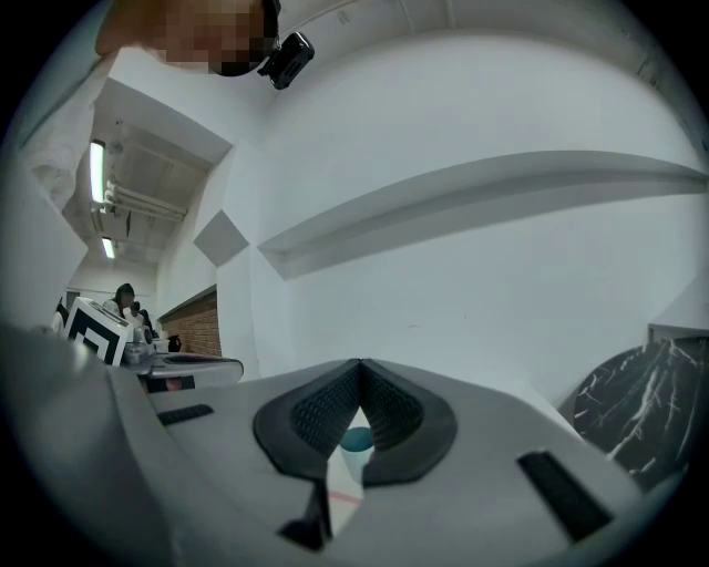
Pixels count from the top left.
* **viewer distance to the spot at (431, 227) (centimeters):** 53.9
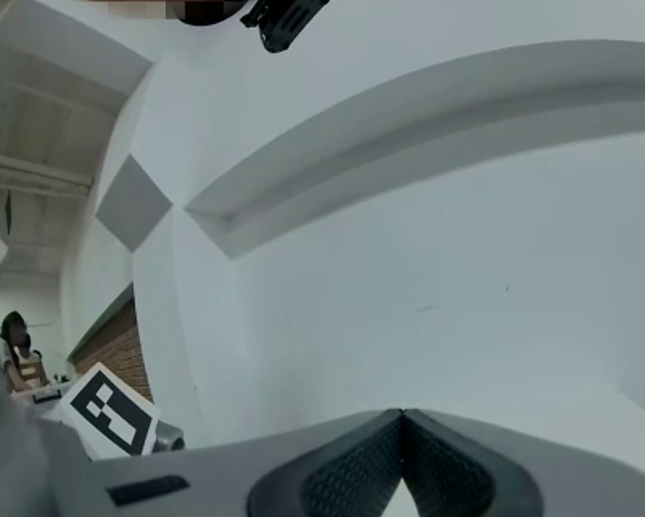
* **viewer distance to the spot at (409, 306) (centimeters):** 49.0
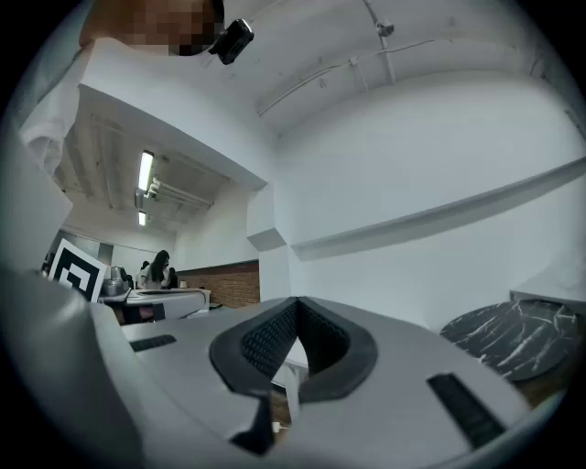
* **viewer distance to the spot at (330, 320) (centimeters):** 7.1
